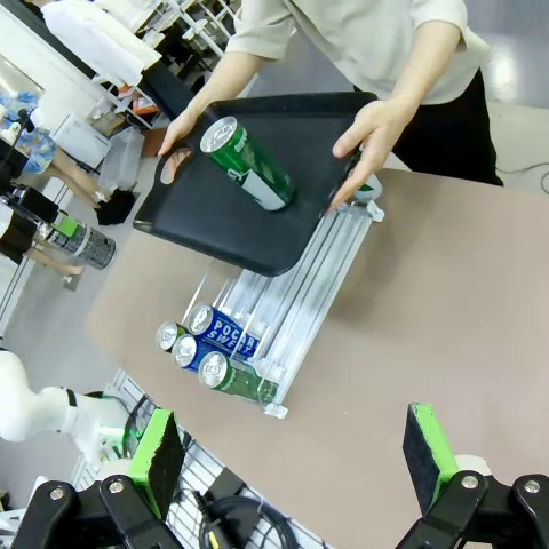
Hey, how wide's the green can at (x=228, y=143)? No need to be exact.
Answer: 5 centimetres
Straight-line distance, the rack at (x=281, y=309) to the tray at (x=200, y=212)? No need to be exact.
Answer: 21 centimetres
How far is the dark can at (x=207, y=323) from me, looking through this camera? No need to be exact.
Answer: 60 centimetres
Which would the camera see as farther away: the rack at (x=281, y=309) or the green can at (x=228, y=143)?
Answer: the rack
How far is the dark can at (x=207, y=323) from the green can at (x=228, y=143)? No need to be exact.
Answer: 27 centimetres
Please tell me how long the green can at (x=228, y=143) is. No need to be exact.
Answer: 14 centimetres
